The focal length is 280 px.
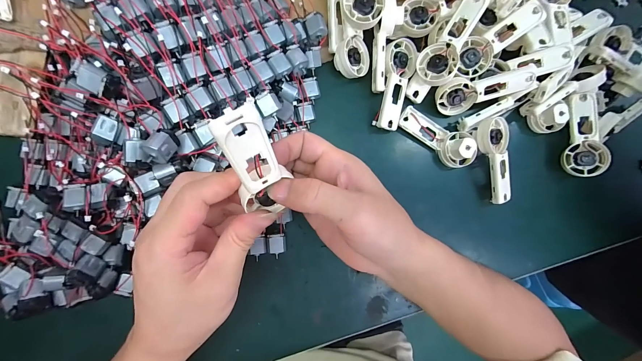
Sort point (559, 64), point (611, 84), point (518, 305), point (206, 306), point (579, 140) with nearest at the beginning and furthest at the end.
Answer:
point (206, 306) → point (518, 305) → point (559, 64) → point (579, 140) → point (611, 84)

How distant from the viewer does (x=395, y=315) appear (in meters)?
0.298

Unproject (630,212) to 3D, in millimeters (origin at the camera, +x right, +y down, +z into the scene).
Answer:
(384, 40, 349)

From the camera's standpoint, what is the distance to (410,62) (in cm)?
30.7

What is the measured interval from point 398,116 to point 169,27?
0.746 ft

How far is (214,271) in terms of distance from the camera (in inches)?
7.09

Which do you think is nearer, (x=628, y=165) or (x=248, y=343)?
(x=248, y=343)

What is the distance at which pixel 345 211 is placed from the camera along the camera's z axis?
0.168 metres

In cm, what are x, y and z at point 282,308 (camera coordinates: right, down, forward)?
(-4.1, 13.5, 29.6)

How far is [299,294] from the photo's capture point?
0.977ft

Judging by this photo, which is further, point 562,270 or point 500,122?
point 562,270

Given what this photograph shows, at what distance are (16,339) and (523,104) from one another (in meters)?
0.621

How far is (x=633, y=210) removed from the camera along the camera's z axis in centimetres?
34.6

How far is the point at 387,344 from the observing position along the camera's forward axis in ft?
1.424

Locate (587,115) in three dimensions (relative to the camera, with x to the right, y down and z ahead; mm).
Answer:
(298, -72, 315)

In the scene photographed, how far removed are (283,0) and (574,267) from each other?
0.641m

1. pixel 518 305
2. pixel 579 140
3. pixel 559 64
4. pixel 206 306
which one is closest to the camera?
pixel 206 306

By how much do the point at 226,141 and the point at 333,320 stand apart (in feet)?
0.804

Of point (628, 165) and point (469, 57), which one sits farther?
point (628, 165)

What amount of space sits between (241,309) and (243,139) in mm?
220

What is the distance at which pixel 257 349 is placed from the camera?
29.1cm

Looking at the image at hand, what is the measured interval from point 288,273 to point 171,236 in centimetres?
15.7

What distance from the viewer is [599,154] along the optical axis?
31.2cm
